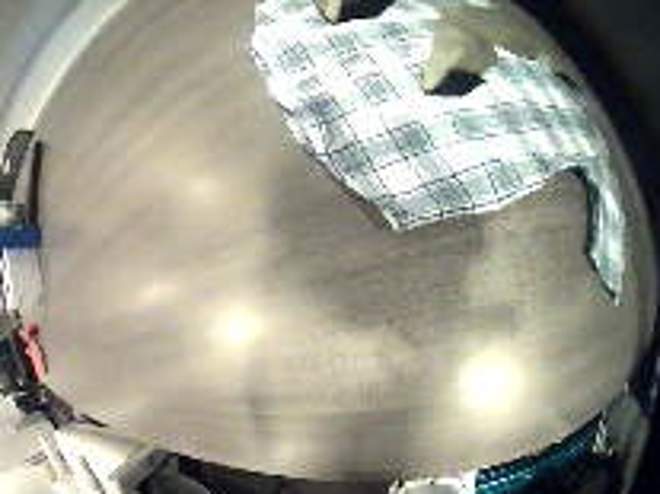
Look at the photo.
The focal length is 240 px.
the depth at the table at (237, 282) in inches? 10.1
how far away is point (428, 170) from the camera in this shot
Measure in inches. 8.9
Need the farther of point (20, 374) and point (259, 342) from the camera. point (20, 374)
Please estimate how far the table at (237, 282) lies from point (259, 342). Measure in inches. 3.0
